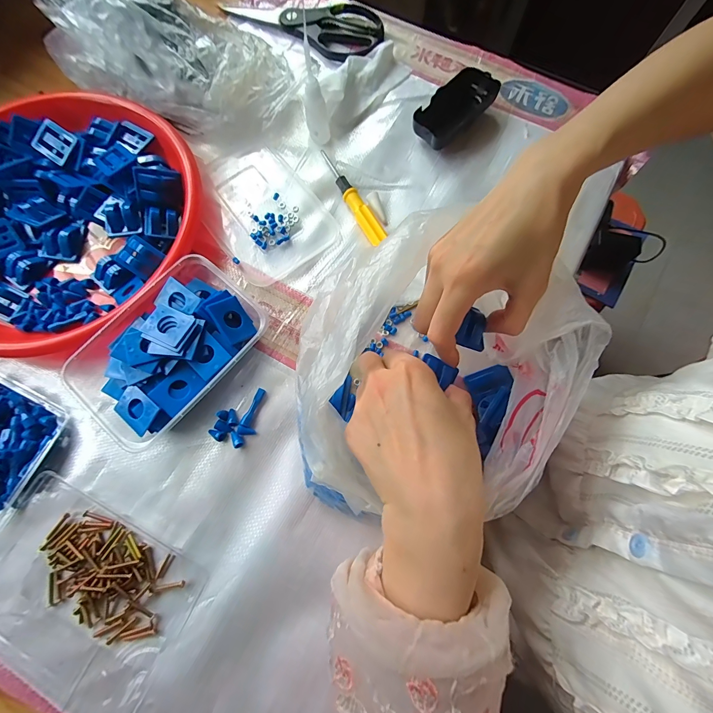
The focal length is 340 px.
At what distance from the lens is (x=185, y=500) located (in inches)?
12.03

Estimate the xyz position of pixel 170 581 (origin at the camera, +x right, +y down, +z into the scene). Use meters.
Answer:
(-0.159, 0.193, 0.289)

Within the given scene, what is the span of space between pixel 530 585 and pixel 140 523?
1.125 ft

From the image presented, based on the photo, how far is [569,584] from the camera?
25.9cm

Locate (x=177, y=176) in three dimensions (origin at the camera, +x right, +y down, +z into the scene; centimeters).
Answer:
(-19.1, -19.1, 36.1)

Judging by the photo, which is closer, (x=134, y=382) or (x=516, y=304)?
(x=516, y=304)

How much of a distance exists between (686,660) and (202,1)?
812 mm

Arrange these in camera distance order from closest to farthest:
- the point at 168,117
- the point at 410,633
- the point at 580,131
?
the point at 410,633 → the point at 580,131 → the point at 168,117

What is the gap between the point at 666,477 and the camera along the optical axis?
0.231m

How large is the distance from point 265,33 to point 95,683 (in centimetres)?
71.4

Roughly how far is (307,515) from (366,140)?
41.8 cm

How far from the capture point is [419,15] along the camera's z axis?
1409 millimetres

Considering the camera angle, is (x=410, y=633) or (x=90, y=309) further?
(x=90, y=309)

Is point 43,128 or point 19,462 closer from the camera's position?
point 19,462

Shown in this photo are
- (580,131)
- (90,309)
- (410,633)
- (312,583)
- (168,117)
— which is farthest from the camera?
(168,117)

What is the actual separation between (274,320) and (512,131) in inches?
14.27

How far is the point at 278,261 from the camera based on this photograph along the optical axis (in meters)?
0.364

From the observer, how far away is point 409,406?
0.673 feet

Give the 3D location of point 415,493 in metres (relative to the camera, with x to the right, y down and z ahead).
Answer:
(0.033, 0.075, 0.185)

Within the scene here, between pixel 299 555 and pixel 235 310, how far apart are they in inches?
9.03

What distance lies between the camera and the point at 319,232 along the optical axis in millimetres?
372

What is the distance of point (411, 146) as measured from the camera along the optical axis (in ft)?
1.322

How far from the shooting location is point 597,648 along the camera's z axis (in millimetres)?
218
